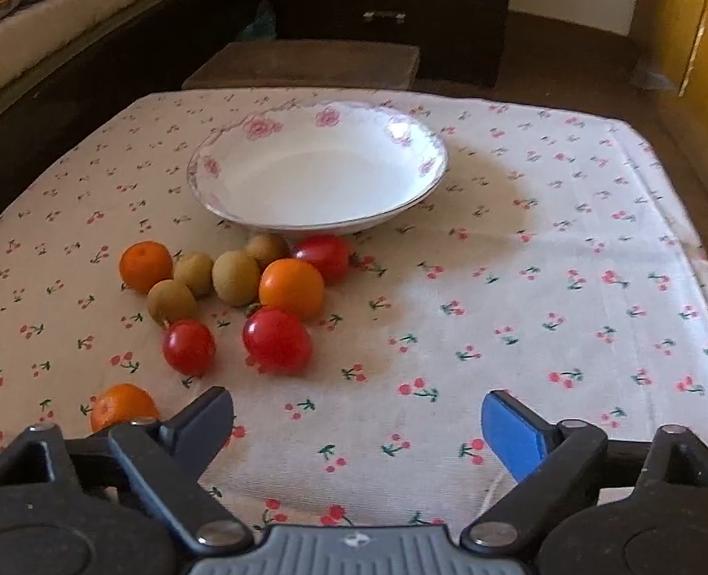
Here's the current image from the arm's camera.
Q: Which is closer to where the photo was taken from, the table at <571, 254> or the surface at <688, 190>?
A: the table at <571, 254>
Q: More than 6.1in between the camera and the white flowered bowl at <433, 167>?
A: yes
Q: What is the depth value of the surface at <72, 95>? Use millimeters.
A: about 431mm
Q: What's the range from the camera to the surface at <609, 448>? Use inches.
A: about 3.2in
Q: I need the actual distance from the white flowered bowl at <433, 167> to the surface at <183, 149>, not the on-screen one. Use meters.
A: about 0.233m
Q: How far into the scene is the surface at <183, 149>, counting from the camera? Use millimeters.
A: about 398mm
